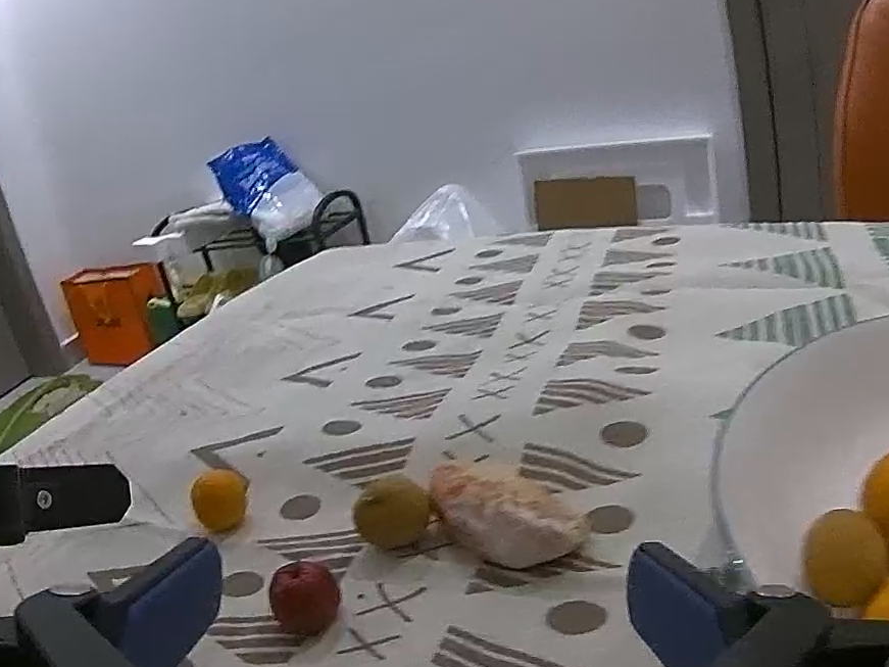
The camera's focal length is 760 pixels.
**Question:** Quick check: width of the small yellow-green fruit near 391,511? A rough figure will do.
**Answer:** ~3cm

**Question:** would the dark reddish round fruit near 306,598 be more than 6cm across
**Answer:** No

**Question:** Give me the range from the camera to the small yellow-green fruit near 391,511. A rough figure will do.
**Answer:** ~27cm

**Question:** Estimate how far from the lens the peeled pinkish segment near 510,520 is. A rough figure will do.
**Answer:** ~25cm

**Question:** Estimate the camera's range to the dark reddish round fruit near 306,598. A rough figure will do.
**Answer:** ~24cm

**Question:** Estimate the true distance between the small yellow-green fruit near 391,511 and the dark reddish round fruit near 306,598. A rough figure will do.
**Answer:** ~4cm

